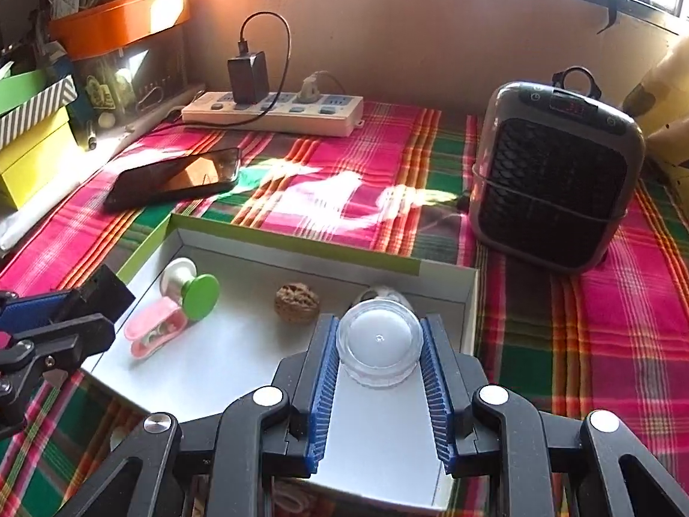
1. If this photo were cropped to just its right half, would most of the plaid cloth at (587, 328) survive the crop?
Yes.
2. Suppose the arm on whichever side of the frame is closer handles the plaid cloth at (587, 328). Is that the right-side arm?
Yes.
